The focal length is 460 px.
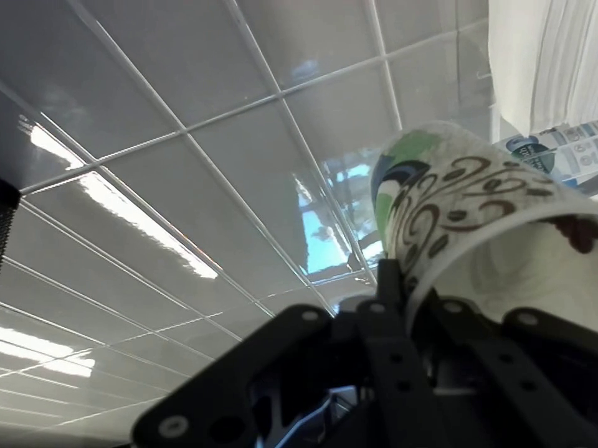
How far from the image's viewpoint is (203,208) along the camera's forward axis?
56.3 cm

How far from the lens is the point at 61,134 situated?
44.5cm

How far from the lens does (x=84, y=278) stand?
654mm

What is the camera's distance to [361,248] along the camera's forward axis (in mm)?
689

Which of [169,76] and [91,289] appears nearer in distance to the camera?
[169,76]

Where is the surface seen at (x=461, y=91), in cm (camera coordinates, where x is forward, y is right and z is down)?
(46.6, 16.8, -13.7)

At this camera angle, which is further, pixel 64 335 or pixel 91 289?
pixel 64 335

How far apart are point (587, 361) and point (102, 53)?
401mm

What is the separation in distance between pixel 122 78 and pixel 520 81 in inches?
12.81

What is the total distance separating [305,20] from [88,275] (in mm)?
465

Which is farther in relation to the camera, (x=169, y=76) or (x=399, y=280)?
(x=169, y=76)

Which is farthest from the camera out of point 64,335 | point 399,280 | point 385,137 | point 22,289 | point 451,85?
point 64,335

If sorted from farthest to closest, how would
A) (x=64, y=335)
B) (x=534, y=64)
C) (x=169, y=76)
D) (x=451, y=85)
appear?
1. (x=64, y=335)
2. (x=451, y=85)
3. (x=169, y=76)
4. (x=534, y=64)

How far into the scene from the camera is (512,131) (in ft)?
1.63

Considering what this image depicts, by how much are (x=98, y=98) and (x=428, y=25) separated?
301 mm

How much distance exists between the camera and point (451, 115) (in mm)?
493

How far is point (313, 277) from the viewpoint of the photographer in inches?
29.04

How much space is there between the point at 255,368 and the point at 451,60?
0.41 meters

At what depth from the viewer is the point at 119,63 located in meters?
0.39

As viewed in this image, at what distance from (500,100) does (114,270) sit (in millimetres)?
530

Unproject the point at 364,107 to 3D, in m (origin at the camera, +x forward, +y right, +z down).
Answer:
(0.470, 0.067, -0.120)

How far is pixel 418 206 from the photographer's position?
16.3 centimetres

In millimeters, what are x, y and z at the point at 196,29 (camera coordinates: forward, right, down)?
(377, -83, -159)
